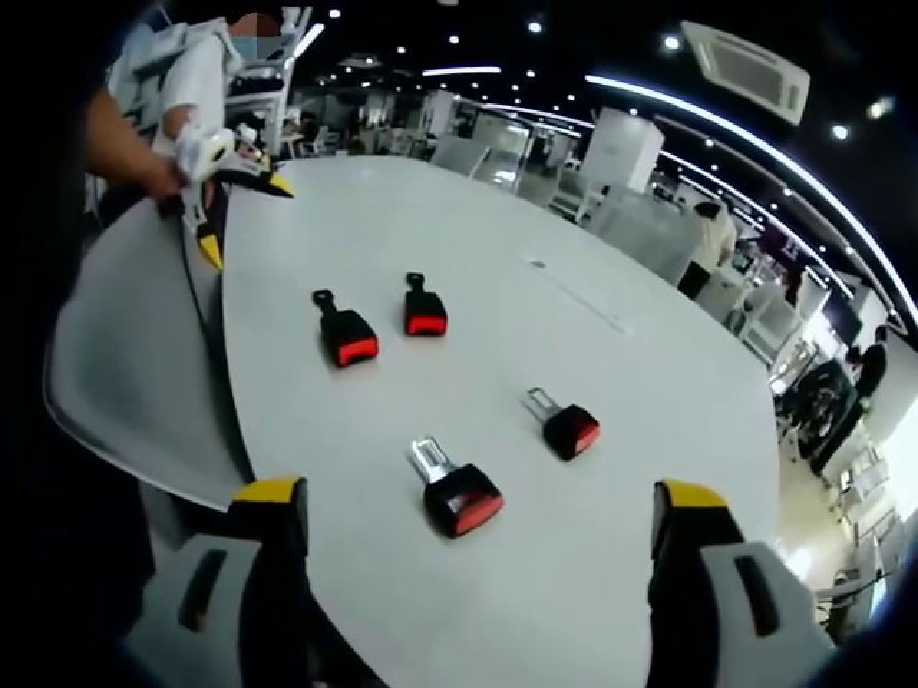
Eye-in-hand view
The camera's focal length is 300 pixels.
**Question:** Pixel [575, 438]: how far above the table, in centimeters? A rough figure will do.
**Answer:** 3 cm

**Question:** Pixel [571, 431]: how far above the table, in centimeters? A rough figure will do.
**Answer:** 3 cm

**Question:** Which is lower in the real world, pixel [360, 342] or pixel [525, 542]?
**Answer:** pixel [525, 542]

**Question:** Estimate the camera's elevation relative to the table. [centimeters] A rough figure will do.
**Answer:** 24 cm

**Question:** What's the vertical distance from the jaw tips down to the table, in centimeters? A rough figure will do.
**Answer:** 11 cm

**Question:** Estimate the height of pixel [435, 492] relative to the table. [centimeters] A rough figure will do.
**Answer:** 2 cm

